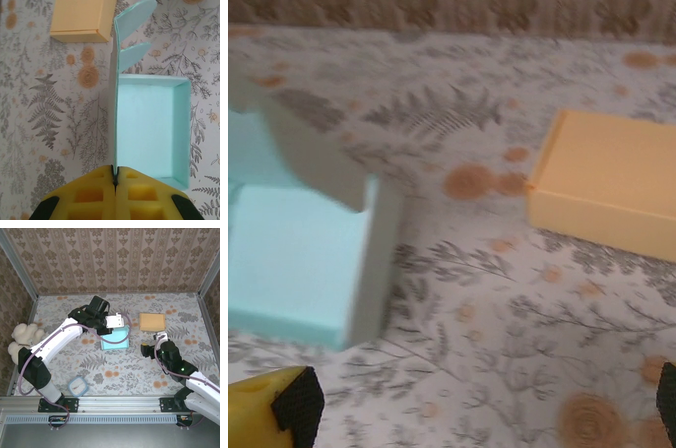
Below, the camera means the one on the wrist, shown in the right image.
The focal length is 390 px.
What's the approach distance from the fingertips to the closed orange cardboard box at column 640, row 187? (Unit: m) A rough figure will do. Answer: 0.19m
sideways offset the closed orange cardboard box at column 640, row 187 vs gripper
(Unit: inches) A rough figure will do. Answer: right by 4in
